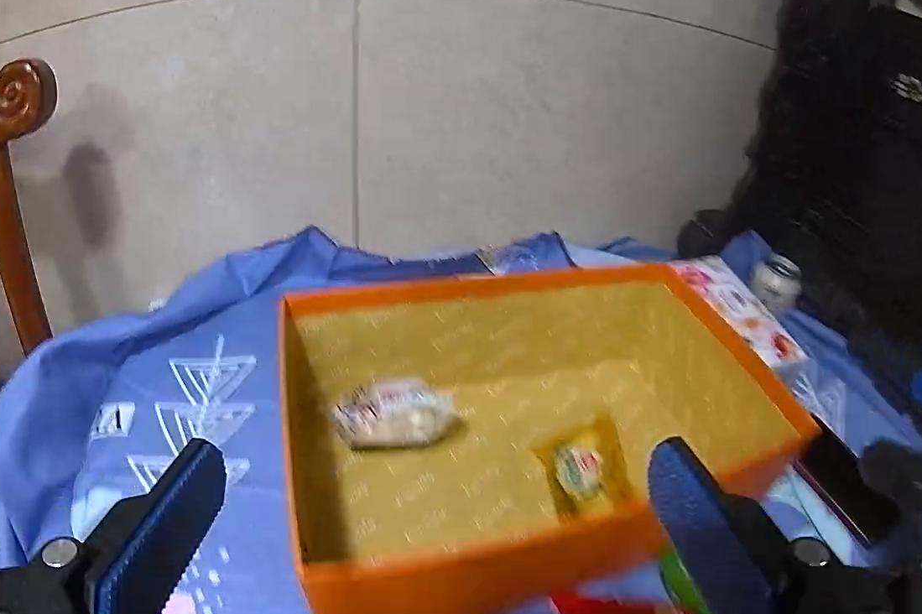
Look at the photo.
[request] Which horizontal direction in the image must a gripper holding the small yellow packet at pixel (583, 471) go to deliver it to the white wrapped snack, left or right?
[reply] left
[request] The phone would fall on which page of a book spread, left or right, if the image is printed as-is?
[reply] right
[request] If a wiper moved rightward across the whole photo, which would it pass later, the small yellow packet at pixel (583, 471) or the white wrapped snack?
[reply] the small yellow packet
[request] Which side of the image centre is crowded by the phone, left or right?
[reply] right
